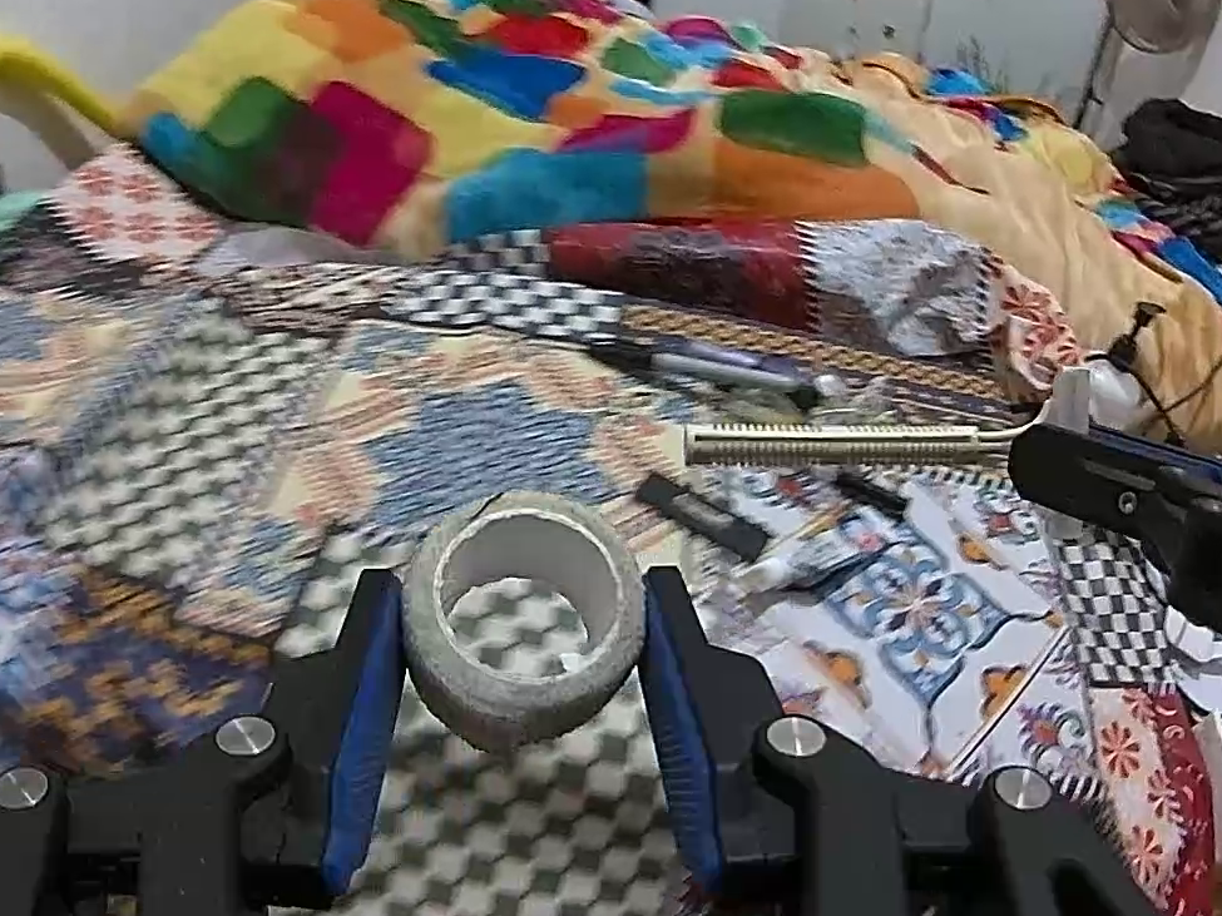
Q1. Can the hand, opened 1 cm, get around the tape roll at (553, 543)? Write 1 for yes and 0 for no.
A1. 0

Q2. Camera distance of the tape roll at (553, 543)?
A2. The tape roll at (553, 543) is at a depth of 4.8 in.

